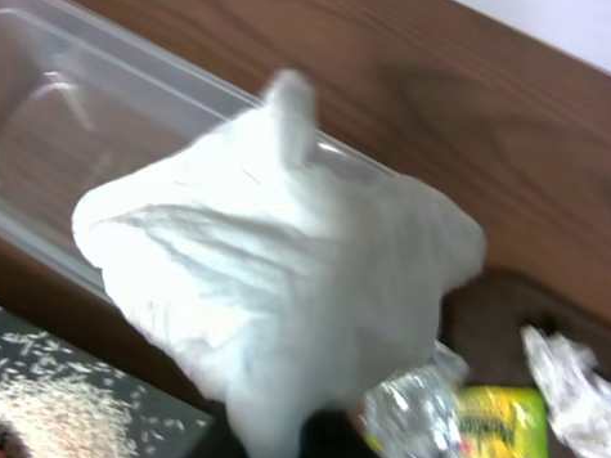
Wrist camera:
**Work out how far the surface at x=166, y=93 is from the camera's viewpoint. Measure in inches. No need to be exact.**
13 in

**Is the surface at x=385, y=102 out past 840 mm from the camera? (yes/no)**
No

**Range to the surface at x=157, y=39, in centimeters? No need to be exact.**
35 cm

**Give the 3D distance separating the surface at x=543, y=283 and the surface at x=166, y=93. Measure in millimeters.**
330 mm

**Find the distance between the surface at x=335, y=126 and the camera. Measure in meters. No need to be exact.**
0.34 m

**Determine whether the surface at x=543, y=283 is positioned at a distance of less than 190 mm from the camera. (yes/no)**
No

